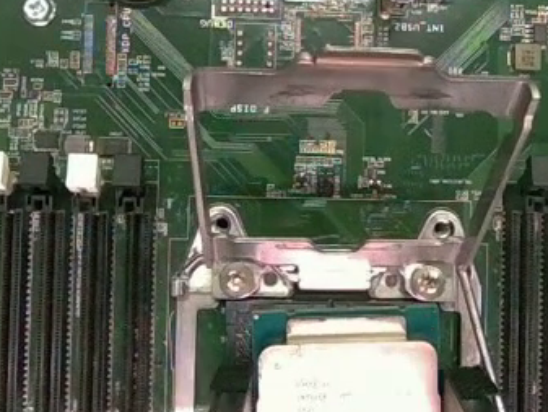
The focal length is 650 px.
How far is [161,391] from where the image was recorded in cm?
16.5

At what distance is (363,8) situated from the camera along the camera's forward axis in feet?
0.526

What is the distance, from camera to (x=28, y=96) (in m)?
0.162

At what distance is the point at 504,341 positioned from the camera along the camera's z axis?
0.163 meters

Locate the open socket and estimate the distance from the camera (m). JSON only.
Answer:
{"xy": [220, 315], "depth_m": 0.163}

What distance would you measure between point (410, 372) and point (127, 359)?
69mm

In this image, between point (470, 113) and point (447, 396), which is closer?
point (447, 396)

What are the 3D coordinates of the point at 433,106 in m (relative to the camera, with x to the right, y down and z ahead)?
(0.041, -0.025, 0.161)

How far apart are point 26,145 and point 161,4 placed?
0.049 metres

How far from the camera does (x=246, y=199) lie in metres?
0.163

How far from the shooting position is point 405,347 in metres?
0.146

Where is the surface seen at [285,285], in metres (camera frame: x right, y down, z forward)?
(0.003, 0.019, 0.160)

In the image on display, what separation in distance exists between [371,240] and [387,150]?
2.3 cm

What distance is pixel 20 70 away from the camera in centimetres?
16.2

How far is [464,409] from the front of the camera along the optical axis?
0.400 feet

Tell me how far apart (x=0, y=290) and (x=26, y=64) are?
5.6 centimetres

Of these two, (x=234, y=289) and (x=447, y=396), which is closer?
(x=447, y=396)
